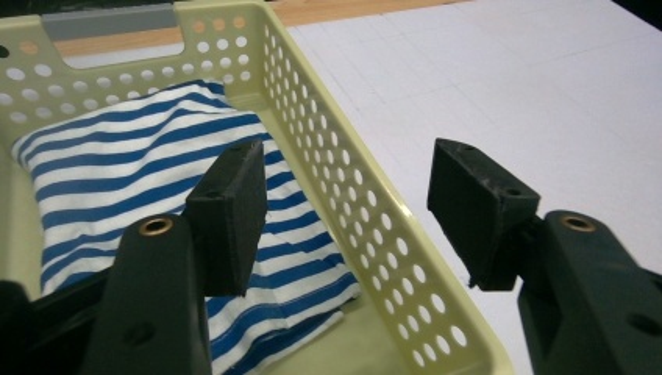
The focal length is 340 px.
### What depth does the camera see the striped cloth near (133, 174) at? Round it.
9 in

### What depth does the camera see the surface at (383, 53) at? Round it.
15 in

### What depth does the camera see the surface at (397, 263) at? Round it.
7 in

### What depth does the camera see the surface at (625, 113) at? Round it.
14 in

### What depth does the camera see the surface at (194, 36) at? Round it.
10 in

